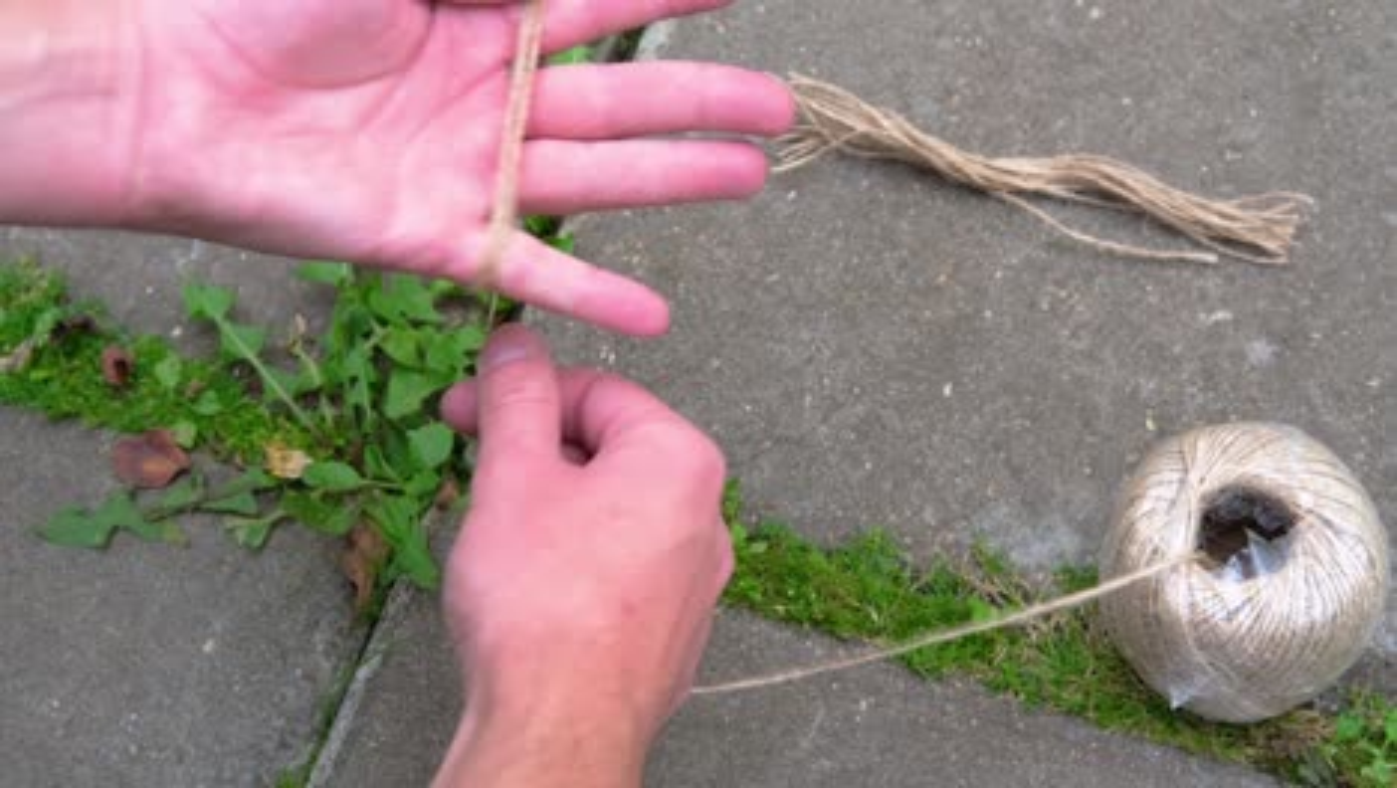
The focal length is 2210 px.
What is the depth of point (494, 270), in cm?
84.7
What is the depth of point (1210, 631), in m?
0.913
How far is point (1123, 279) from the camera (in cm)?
106.1
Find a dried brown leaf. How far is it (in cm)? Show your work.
Pixel: (362, 562)
Opposite edges: (362, 610), (365, 523)
Size in pixels = sqrt((365 - 362)**2 + (610 - 523)**2) = 87 px
Actual size ~ 4.0 cm
Depth = focal length * actual size / size in pixels = 2210 * 4.0 / 87 = 101.6 cm
